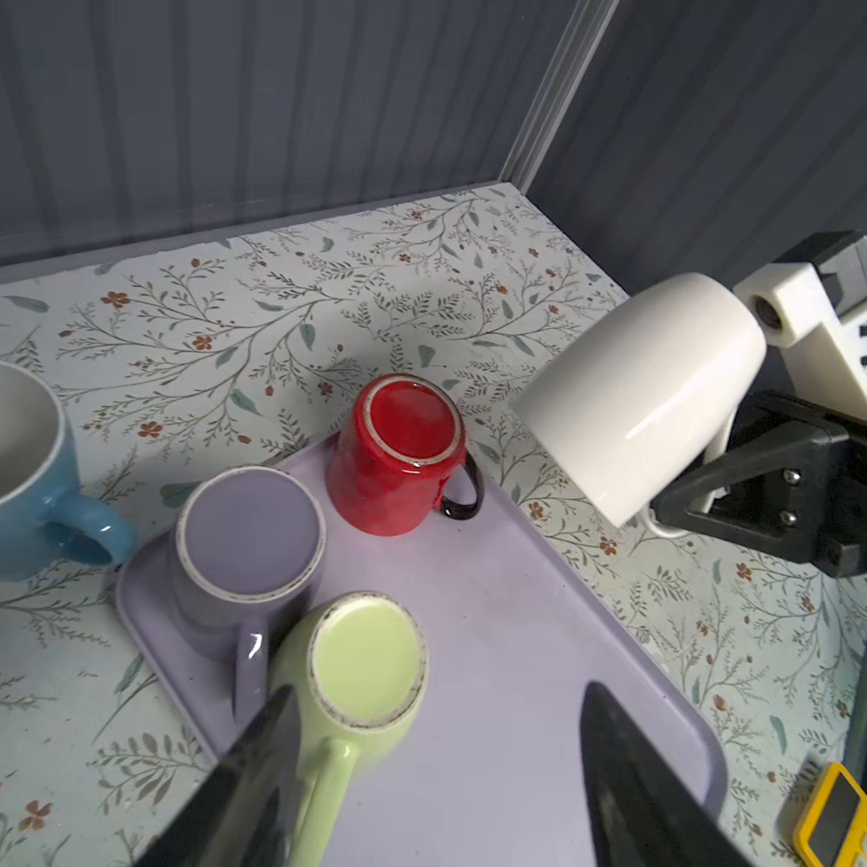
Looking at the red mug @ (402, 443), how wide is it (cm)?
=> 10cm
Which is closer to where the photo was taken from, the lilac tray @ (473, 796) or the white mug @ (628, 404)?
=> The white mug
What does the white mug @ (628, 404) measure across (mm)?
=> 73mm
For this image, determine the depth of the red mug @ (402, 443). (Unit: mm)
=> 322mm
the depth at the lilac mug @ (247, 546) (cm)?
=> 25cm
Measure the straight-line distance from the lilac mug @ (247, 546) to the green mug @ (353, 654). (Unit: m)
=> 0.08m
